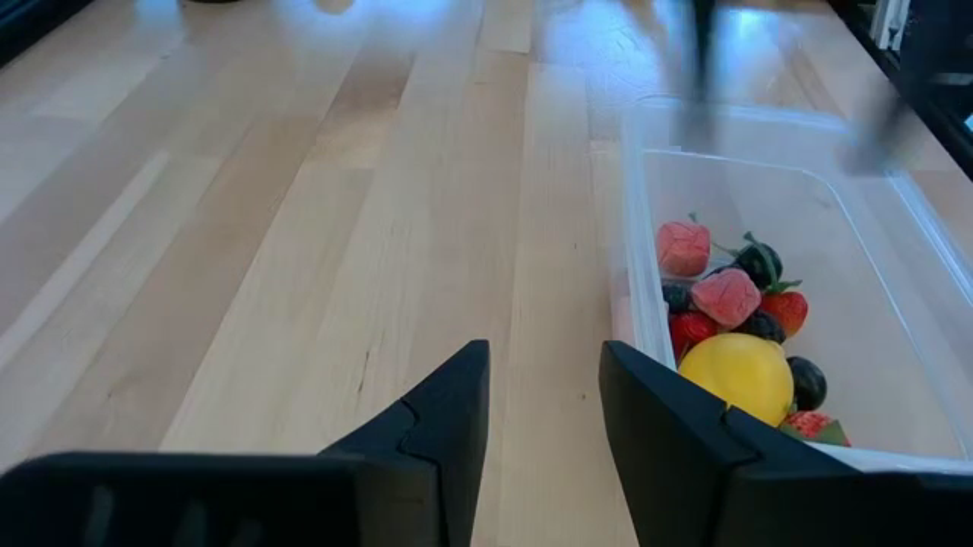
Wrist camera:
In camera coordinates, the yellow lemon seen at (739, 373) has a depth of 21.9 cm.
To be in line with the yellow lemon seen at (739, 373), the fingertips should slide 10.1 cm right.
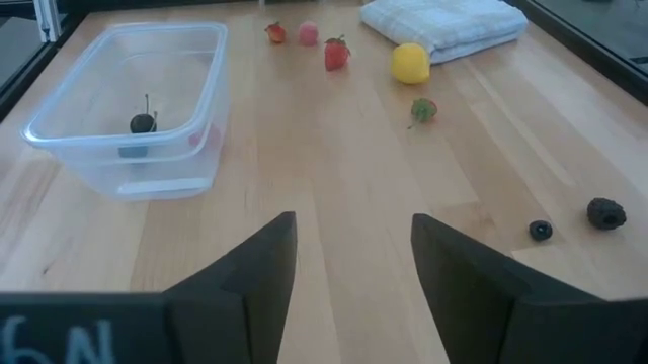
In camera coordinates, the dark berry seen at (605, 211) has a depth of 23.9 cm.
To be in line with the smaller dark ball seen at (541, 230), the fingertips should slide 15.1 cm right.
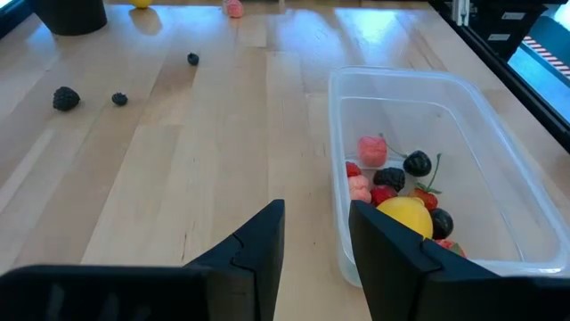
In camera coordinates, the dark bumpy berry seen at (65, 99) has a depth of 32.6 cm.
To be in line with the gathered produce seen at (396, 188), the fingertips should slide 9.2 cm right.
